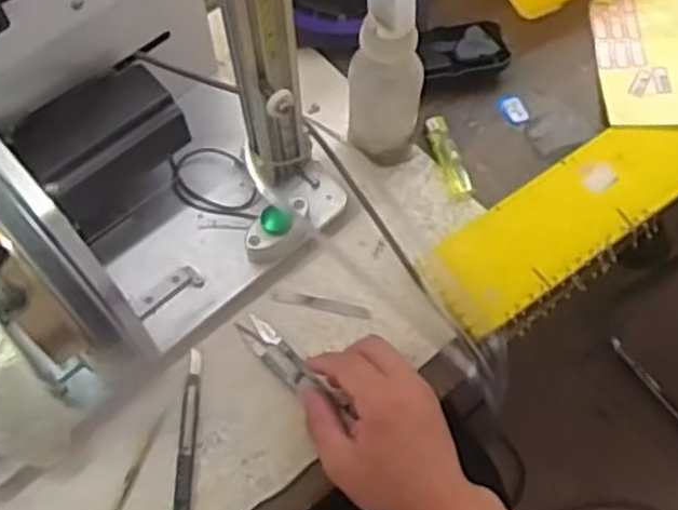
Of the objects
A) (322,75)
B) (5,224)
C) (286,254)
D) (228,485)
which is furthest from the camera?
(322,75)

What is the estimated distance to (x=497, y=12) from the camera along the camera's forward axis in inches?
28.91

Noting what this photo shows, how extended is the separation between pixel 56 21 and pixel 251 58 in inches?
4.57

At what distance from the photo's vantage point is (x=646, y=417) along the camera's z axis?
1.216 metres

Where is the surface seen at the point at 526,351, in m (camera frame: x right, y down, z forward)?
(0.303, 0.156, 1.256)

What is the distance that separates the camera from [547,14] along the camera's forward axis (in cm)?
72.5

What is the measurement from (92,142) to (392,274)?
24.4cm

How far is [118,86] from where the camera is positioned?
0.543m

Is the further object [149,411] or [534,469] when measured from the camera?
[534,469]

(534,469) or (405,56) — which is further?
(534,469)

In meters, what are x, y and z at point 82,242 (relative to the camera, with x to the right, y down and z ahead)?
(-0.144, -0.007, 0.442)

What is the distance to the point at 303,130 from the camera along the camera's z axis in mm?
603

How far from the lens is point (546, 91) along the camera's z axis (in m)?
0.691

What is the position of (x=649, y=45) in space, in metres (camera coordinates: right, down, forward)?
(0.286, -0.192, 0.712)

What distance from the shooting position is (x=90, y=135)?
21.02 inches

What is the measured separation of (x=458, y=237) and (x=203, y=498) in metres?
0.274

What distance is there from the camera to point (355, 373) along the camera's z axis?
52.7 centimetres

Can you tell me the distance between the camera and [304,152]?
0.621 metres

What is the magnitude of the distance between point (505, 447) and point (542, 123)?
0.713 meters

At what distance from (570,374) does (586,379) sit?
26mm

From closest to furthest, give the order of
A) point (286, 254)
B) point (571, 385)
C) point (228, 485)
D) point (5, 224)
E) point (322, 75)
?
point (5, 224), point (228, 485), point (286, 254), point (322, 75), point (571, 385)

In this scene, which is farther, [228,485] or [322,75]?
[322,75]

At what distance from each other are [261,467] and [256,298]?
128mm
